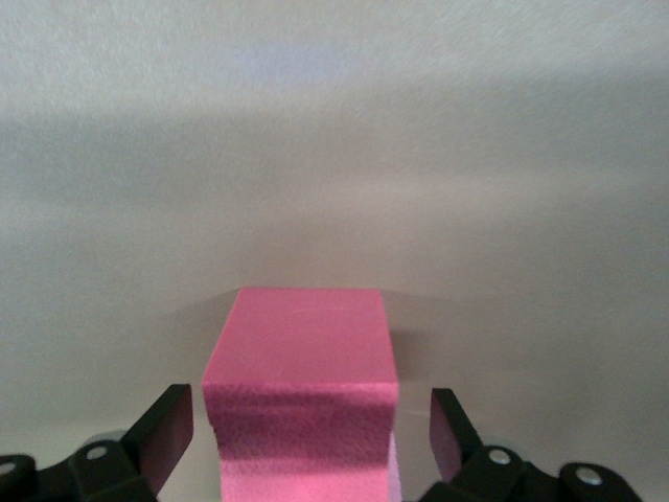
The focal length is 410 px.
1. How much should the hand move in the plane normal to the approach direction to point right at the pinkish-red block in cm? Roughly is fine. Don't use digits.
left: zero centimetres; up: three centimetres
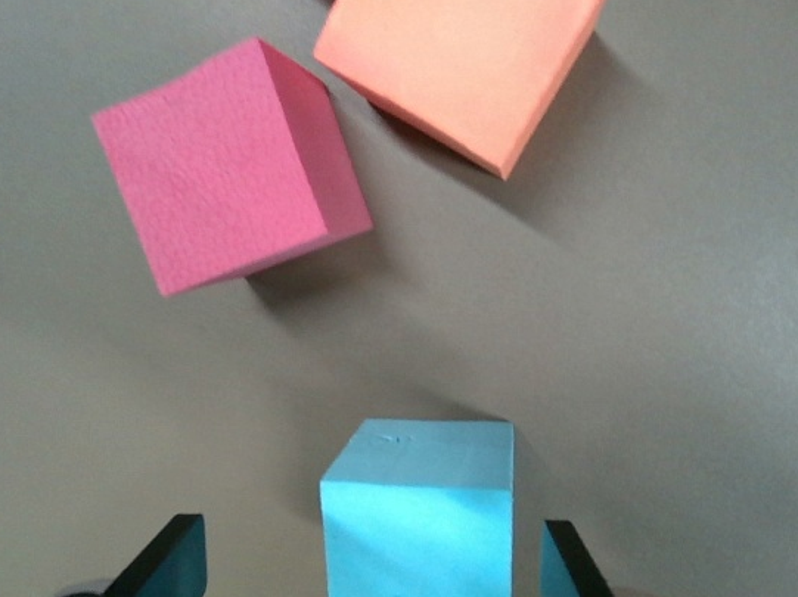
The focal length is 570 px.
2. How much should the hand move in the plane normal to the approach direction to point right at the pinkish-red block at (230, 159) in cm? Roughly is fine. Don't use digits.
left: four centimetres; up: eleven centimetres
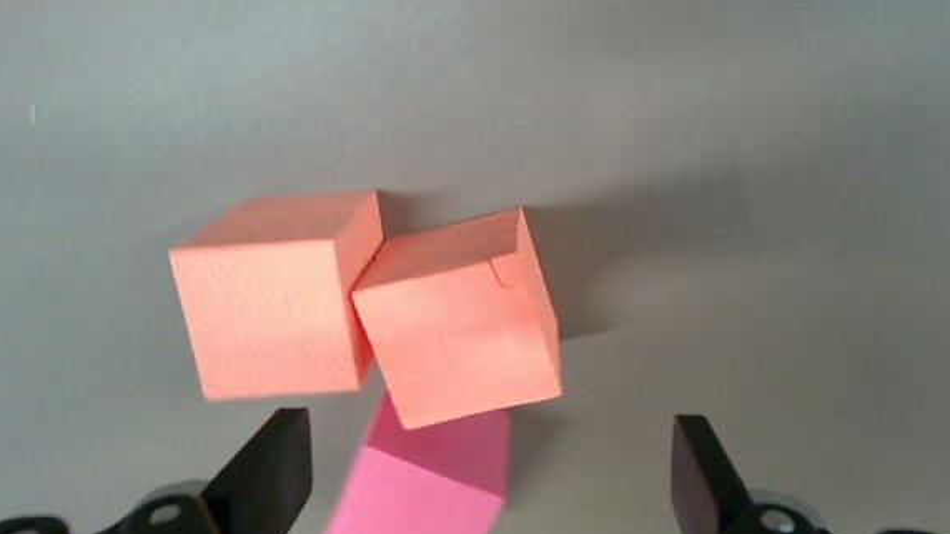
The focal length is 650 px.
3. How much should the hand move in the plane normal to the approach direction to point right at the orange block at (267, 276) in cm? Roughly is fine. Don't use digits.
left: eight centimetres; up: three centimetres
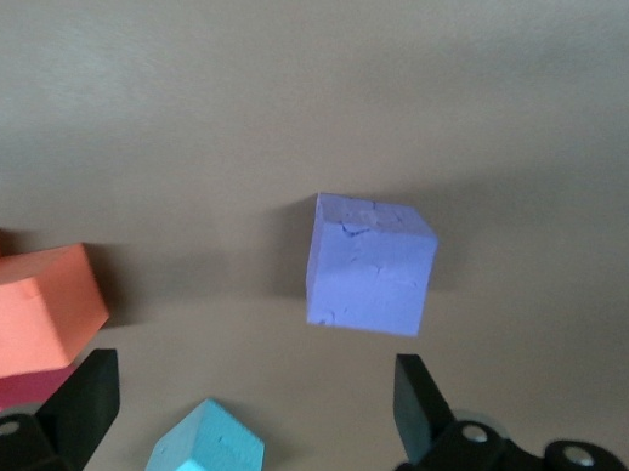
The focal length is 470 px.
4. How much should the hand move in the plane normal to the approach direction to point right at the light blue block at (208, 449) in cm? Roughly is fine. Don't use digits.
left: four centimetres; down: twelve centimetres
